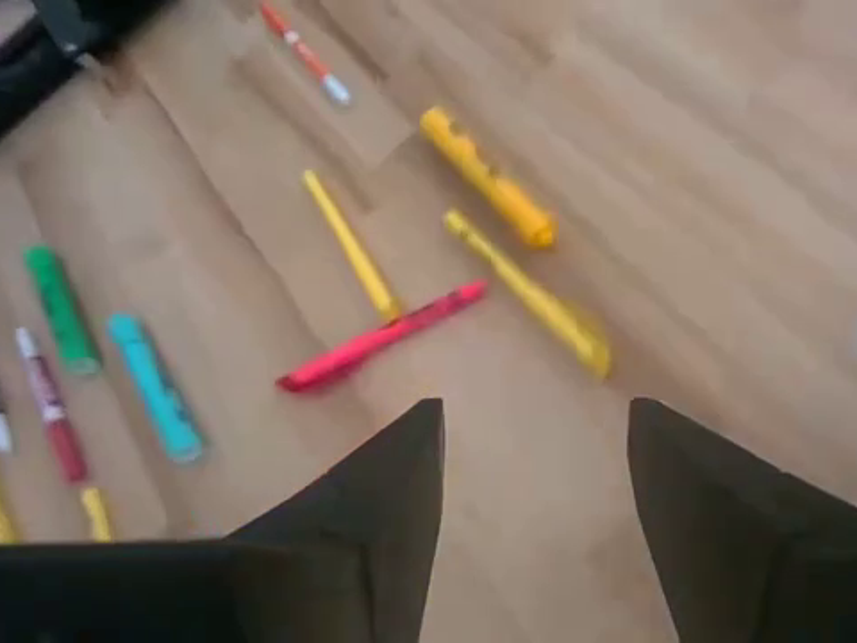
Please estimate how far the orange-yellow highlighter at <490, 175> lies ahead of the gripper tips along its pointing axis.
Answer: 25.5 centimeters
